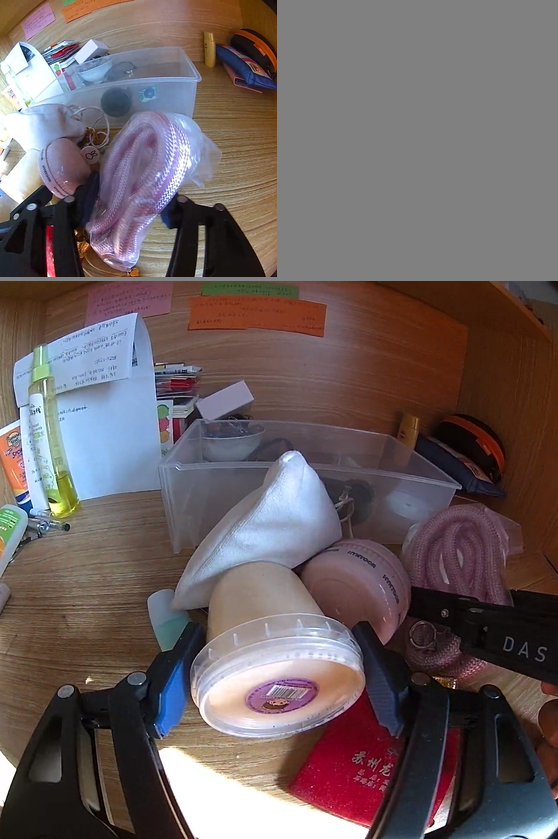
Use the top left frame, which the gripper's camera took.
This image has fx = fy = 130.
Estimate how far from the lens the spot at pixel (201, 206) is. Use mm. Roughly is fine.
around 74 mm
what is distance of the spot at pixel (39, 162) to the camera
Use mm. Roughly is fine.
around 91 mm
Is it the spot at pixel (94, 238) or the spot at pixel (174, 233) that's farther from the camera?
the spot at pixel (174, 233)
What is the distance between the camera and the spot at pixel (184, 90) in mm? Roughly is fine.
around 120 mm
